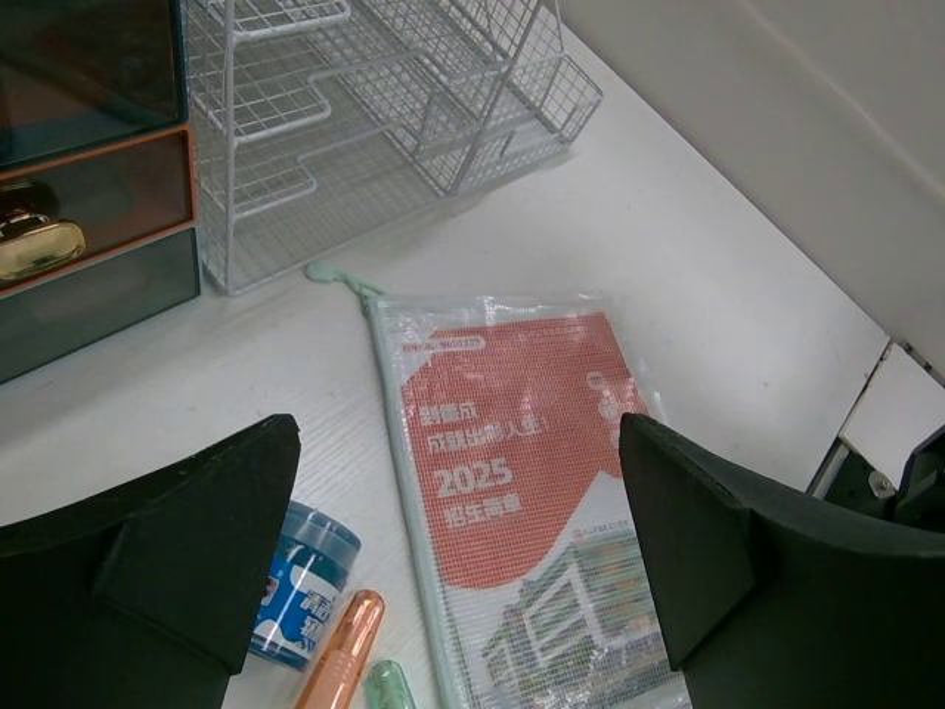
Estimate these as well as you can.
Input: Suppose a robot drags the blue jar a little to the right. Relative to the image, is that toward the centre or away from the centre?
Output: Toward the centre
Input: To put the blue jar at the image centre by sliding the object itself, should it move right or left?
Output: Right
